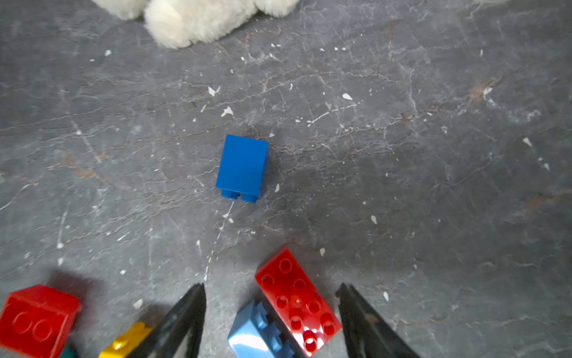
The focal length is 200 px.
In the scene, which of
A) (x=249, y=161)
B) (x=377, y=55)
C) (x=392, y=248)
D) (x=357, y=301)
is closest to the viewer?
(x=357, y=301)

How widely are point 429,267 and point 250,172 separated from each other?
0.163 meters

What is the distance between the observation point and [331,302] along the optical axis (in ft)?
0.526

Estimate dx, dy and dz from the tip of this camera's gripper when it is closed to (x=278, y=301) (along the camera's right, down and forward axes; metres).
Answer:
(0.002, 0.031, 0.048)

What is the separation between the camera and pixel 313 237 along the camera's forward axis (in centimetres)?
16.8

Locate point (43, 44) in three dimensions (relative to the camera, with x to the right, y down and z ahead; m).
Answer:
(-0.226, -0.123, 0.195)

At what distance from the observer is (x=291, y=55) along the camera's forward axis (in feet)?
0.625

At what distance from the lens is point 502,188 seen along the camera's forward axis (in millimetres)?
172

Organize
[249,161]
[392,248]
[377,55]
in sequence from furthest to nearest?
[377,55]
[392,248]
[249,161]

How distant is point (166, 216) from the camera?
17.1 cm

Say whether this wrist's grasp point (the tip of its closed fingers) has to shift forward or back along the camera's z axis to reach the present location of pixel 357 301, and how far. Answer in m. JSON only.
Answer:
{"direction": "back", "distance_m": 0.021}

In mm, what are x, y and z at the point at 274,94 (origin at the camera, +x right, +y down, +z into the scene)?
(-1, -74, 185)

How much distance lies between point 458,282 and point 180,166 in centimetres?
24.9

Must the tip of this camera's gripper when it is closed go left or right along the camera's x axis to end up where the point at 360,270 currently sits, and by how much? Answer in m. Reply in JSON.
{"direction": "right", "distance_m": 0.069}

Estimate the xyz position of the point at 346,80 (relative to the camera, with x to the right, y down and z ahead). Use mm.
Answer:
(67, -86, 187)

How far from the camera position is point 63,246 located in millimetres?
169

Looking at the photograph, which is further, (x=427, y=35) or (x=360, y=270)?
(x=427, y=35)

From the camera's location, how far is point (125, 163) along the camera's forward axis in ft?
0.584

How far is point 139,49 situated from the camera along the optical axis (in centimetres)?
19.3

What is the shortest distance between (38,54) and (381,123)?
1.090 feet

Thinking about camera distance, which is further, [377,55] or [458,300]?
[377,55]

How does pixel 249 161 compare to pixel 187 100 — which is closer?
pixel 249 161

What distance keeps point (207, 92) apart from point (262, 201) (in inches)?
4.24

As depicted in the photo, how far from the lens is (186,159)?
0.583 feet

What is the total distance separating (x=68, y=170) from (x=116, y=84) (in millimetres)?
84

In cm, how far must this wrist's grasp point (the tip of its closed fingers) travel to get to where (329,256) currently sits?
8.3

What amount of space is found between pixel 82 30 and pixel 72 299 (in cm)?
23.0
